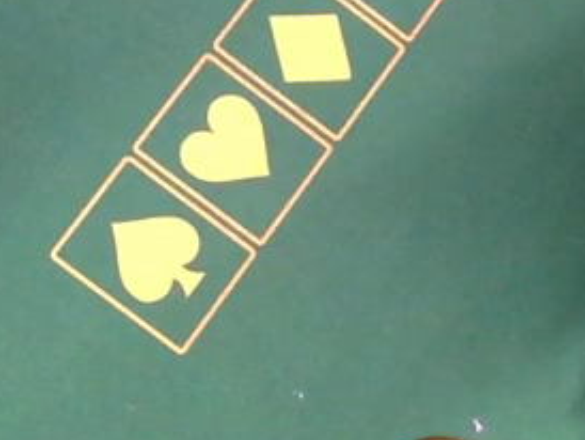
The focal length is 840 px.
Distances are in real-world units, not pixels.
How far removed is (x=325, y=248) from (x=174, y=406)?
7.4cm

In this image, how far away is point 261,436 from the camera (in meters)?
0.287

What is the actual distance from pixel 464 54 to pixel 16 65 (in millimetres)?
159

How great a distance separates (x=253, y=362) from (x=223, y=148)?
7.3 cm

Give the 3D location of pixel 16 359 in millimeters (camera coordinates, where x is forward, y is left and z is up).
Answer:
(273, 91, -46)

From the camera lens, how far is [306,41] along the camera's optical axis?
29.6 centimetres

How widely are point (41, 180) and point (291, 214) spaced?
3.39 inches

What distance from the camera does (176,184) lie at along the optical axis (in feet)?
0.935

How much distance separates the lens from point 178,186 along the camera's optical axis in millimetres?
285

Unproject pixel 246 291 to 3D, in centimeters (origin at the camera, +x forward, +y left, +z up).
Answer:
(28.8, 1.6, -2.4)

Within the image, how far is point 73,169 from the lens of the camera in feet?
0.915

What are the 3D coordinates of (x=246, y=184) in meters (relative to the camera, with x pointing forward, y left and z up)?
(0.290, 0.016, 0.012)

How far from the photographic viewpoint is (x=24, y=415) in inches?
10.76

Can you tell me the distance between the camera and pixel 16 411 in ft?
0.895

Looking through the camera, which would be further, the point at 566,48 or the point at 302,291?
the point at 566,48

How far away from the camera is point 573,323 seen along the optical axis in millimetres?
309

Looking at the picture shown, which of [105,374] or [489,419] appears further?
[489,419]

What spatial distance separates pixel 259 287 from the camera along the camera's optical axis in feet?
0.948

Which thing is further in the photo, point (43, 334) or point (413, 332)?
point (413, 332)

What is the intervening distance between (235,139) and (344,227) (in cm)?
4.9
